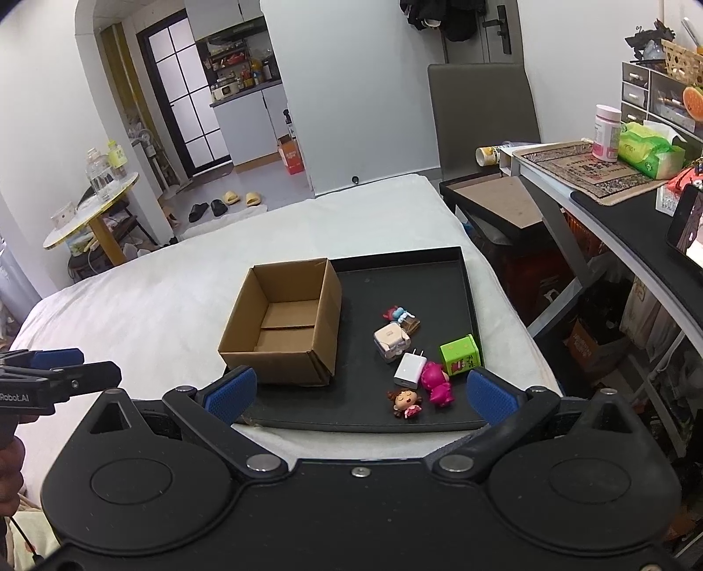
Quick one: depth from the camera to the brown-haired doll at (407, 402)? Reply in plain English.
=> The depth is 41.5cm.
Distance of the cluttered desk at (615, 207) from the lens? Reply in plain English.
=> I'd estimate 30.1cm.
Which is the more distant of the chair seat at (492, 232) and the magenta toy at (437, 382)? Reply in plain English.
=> Looks like the chair seat.
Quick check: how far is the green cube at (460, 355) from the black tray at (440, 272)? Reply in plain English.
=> Somewhere around 22.0cm.
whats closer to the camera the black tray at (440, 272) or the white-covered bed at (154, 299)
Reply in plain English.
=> The black tray, I think.
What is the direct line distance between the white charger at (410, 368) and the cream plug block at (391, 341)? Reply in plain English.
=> Roughly 4.8cm.
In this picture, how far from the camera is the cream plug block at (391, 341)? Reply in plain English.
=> Approximately 47.3cm.
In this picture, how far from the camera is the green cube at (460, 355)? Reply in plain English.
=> Its depth is about 42.8cm.
